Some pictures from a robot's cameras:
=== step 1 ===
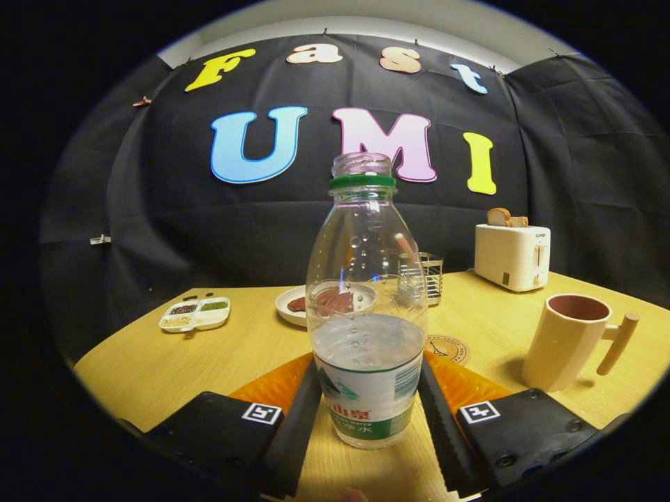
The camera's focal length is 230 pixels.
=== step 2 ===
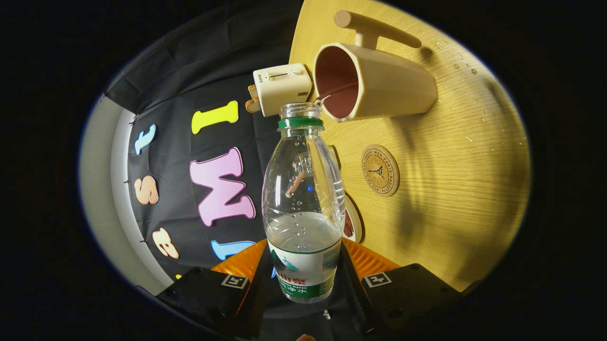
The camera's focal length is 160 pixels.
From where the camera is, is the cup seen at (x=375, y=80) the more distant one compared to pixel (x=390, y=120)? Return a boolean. false
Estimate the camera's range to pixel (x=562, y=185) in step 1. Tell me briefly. 613 mm or so.
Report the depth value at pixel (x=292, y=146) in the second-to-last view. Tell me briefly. Roughly 618 mm from the viewpoint.
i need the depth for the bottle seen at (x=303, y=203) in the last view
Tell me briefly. 92 mm, roughly.
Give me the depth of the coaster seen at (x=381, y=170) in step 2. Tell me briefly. That's 240 mm.
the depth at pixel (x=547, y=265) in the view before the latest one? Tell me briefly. Around 367 mm.
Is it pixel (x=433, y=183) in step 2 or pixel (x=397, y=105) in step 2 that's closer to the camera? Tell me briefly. The closer one is pixel (x=397, y=105) in step 2.
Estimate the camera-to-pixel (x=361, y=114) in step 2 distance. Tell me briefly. It's roughly 104 mm from the lens.
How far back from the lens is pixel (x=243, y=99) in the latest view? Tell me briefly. Its depth is about 697 mm.
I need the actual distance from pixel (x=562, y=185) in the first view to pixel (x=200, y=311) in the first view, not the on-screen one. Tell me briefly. That's roughly 1421 mm.
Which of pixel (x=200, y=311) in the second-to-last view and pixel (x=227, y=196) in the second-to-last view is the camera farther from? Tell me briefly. Looks like pixel (x=227, y=196) in the second-to-last view.
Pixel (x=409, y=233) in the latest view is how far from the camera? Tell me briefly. About 201 mm.
